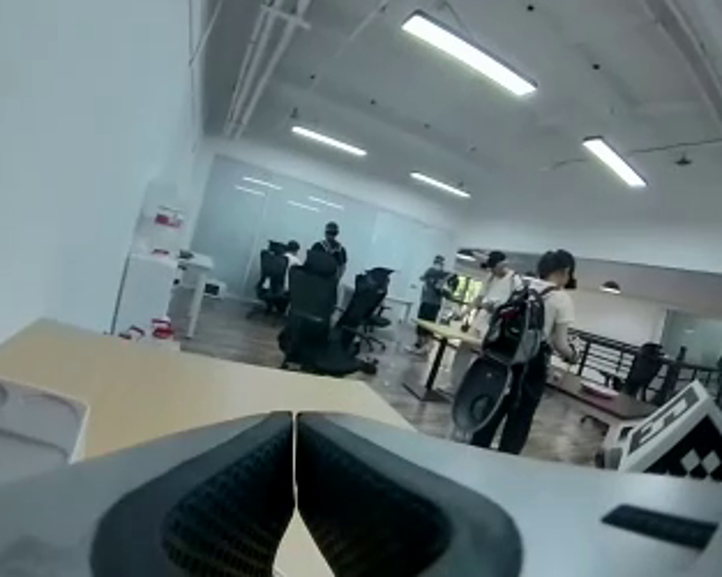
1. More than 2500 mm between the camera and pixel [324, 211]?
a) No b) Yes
b
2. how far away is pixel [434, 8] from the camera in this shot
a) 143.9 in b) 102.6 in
b
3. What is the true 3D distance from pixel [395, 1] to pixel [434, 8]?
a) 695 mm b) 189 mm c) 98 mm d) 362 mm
d
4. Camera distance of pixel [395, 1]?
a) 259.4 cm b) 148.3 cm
a
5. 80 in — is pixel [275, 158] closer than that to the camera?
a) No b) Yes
a
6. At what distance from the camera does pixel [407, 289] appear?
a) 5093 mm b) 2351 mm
a
